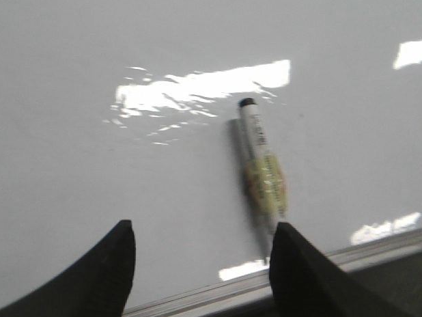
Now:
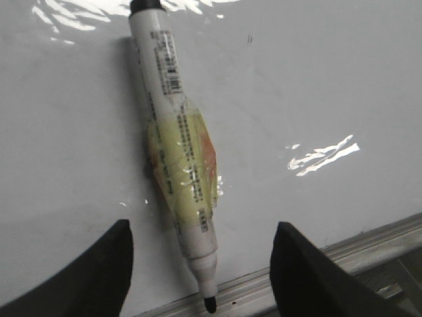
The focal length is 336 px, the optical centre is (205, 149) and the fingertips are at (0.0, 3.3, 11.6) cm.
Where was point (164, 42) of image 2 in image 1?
[257, 119]
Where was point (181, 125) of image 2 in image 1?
[267, 160]
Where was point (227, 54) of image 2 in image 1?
[288, 125]
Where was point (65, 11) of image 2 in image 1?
[204, 109]
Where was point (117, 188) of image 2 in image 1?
[227, 200]
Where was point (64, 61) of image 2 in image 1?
[203, 133]
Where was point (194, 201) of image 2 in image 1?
[275, 201]
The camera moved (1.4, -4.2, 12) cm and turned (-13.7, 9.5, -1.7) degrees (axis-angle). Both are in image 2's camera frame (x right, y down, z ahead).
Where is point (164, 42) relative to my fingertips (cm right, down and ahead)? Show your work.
Match in image 1: (257, 119)
Lens distortion: small
With the camera's turn undone = (257, 119) rotated by (13.7, -9.5, 1.7) degrees = (204, 36)
Parallax in x = 204 - 164 = 40 px
Pixels from centre = 204 - 205 = -1 px
Depth = (focal length · move right - pixels from centre · move ahead) / parallax = (336 · 1.4 - (-1) · 12) / 40 = (470.4 - (-12)) / 40 = 482.4 / 40 = 12.1 cm
Right of the camera = (x - centre x) · depth / focal length = (164 - 205) · 12.1 / 336 = -1.5 cm
Down from the camera = (y - centre y) · depth / focal length = (42 - 149) · 12.1 / 336 = -3.9 cm
Offset = (right, down, depth) - fingertips = (-1.5, -3.9, 12.1) - (0.0, 3.3, 11.6) = (-1.5, -7.2, 0.5) cm
Between the fingers? no
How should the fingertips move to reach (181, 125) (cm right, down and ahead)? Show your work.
Match in image 1: (267, 160)
Lens distortion: small
With the camera's turn undone = (267, 160) rotated by (13.7, -9.5, 1.7) degrees = (212, 80)
Parallax in y = 80 - 125 = -45 px
Pixels from centre = 80 - 149 = -69 px
Depth = (focal length · move down - pixels from centre · move ahead) / parallax = (336 · (-4.2) - (-69) · 12) / (-45) = (-1411.2 - (-828)) / (-45) = -583.2 / (-45) = 13.0 cm
Right of the camera = (x - centre x) · depth / focal length = (181 - 205) · 13.0 / 336 = -0.9 cm
Down from the camera = (y - centre y) · depth / focal length = (125 - 149) · 13.0 / 336 = -0.9 cm
Offset = (right, down, depth) - fingertips = (-0.9, -0.9, 13.0) - (0.0, 3.3, 11.6) = (-0.9, -4.2, 1.4) cm
Between the fingers? no
